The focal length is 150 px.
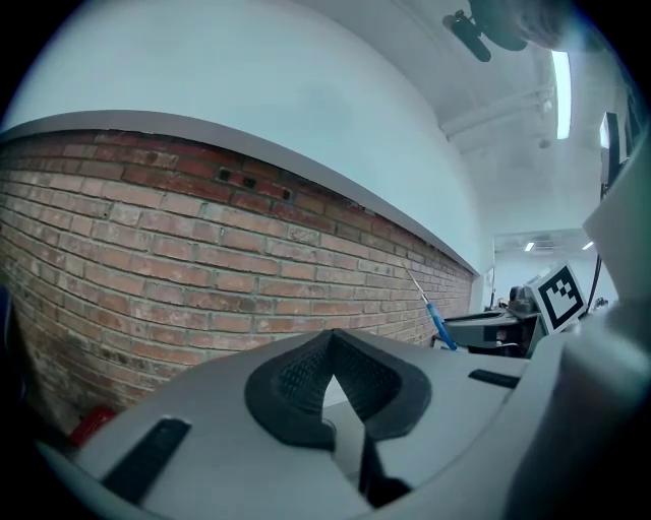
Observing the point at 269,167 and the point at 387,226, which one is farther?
the point at 387,226

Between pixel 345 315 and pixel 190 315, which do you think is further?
pixel 345 315

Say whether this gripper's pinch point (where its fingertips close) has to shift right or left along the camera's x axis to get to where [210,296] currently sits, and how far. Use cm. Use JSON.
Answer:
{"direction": "left", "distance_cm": 32.6}

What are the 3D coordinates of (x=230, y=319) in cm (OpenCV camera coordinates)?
(-27.4, 17.6, 37.5)

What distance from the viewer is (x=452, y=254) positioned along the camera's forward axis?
105.2 centimetres

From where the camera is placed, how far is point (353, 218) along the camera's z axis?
0.616 metres

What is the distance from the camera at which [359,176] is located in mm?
449

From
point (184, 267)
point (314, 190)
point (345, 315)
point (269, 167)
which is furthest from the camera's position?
point (345, 315)

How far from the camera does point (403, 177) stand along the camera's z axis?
0.589 m

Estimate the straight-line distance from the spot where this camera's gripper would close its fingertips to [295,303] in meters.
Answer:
0.397

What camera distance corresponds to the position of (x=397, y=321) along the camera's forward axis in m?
0.772

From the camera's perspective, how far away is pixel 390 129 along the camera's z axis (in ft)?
1.878

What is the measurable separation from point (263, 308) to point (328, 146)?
1.679ft

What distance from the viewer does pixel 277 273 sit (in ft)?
1.486

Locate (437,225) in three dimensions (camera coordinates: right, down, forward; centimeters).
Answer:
(63.5, -18.2, 76.7)

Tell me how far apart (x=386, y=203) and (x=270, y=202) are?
405 mm

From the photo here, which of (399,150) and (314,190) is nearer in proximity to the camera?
(314,190)

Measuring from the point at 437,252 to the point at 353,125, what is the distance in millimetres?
1117

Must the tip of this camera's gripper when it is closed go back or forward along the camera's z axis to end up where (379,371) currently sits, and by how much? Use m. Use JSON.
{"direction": "back", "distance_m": 0.047}

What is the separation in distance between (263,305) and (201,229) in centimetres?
27.8

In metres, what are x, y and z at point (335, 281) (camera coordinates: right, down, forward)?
(0.028, 0.090, 0.562)

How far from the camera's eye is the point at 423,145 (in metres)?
0.772

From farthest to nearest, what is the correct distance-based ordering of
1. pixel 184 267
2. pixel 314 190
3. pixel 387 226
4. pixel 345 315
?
pixel 387 226, pixel 345 315, pixel 314 190, pixel 184 267

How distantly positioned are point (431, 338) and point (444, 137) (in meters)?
2.009

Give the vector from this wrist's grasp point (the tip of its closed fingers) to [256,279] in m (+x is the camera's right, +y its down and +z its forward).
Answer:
(-0.213, 0.012, 0.311)

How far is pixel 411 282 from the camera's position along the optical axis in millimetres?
852

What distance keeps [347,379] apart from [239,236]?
43.1 cm
